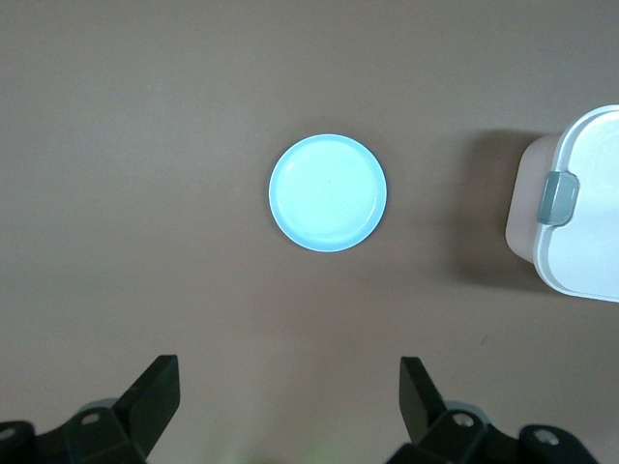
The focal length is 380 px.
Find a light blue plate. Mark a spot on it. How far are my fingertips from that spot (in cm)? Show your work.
Where the fingertips would meet: pixel (289, 377), depth ≈ 16.4 cm
Light blue plate: pixel (327, 188), depth ≈ 60.2 cm
Forward = object depth − fingertip depth = 60.2 − 16.4 = 43.8 cm
Right of the fingertips ≈ 3.4 cm
Down from the fingertips ≈ -13.8 cm
Distance = √(forward² + right² + down²) = √(43.8² + 3.4² + (-13.8)²) = 46.0 cm
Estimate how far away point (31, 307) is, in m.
0.649
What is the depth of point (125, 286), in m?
0.641
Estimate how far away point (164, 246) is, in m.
0.628
